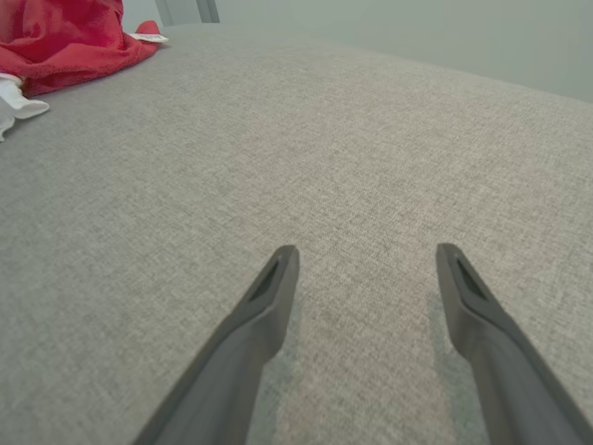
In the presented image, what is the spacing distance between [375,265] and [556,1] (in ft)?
1.824

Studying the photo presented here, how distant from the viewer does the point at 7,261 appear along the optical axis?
0.161m

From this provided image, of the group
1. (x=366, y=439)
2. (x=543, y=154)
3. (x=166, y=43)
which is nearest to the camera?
(x=366, y=439)

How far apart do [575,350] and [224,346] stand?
0.098m

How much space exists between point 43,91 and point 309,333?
0.304 m

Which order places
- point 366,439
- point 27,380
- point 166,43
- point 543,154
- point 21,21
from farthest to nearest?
point 166,43 → point 21,21 → point 543,154 → point 27,380 → point 366,439

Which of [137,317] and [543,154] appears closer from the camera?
[137,317]

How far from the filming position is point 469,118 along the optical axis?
19.9 centimetres

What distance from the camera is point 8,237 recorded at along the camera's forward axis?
173 mm

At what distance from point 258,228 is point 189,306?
0.040m

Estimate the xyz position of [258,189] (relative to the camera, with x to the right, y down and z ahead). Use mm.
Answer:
(-17, -15, 166)

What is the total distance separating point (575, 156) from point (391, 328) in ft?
0.471

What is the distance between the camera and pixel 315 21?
744mm

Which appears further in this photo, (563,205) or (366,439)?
(563,205)

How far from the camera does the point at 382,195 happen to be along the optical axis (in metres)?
0.152

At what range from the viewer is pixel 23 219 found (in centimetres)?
18.0

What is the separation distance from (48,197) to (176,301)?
108 mm

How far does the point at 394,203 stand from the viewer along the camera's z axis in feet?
0.480

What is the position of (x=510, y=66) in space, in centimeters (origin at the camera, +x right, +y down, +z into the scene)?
(34.5, -25.4, 51.2)

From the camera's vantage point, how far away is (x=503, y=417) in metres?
0.058

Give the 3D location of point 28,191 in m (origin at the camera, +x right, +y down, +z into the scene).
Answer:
(-0.135, -0.016, 0.197)

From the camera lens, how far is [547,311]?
0.325 feet

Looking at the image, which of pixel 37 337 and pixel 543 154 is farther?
pixel 543 154
